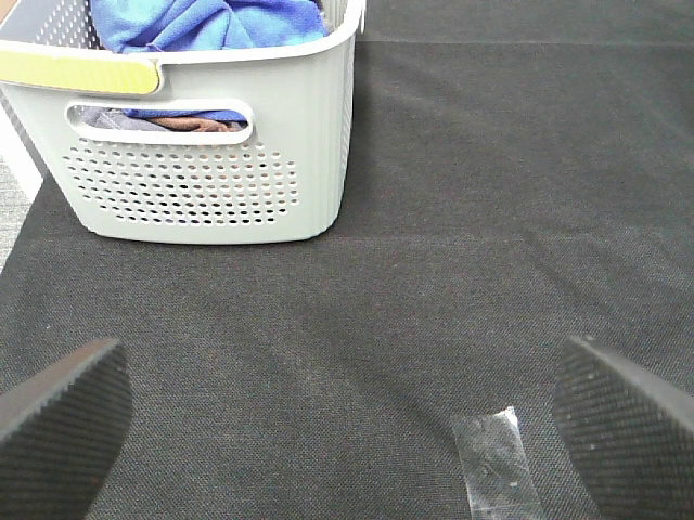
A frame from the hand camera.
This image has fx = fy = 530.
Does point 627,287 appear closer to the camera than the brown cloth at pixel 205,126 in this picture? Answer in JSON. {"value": false}
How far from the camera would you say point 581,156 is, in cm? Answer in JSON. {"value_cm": 55.0}
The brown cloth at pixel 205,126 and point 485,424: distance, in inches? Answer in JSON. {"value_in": 11.0}
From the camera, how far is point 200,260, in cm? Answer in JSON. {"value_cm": 45.9}
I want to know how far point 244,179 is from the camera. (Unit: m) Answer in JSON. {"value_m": 0.400}
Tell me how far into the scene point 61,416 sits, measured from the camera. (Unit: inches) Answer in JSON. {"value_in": 3.7}
